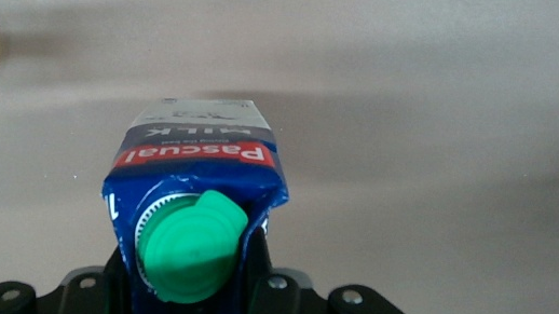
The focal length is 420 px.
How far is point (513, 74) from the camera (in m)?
0.422
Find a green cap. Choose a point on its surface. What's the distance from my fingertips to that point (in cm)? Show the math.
Where the fingertips would meet: at (194, 265), depth ≈ 16.4 cm
Green cap: at (189, 237), depth ≈ 12.2 cm
Forward = object depth - fingertip depth = 12.2 - 16.4 = -4.2 cm
Right of the fingertips ≈ 0.1 cm
Down from the fingertips ≈ -2.4 cm
Straight-line distance = sqrt(forward^2 + right^2 + down^2) = sqrt((-4.2)^2 + 0.1^2 + (-2.4)^2) = 4.8 cm
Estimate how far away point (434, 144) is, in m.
0.431
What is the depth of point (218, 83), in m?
0.414
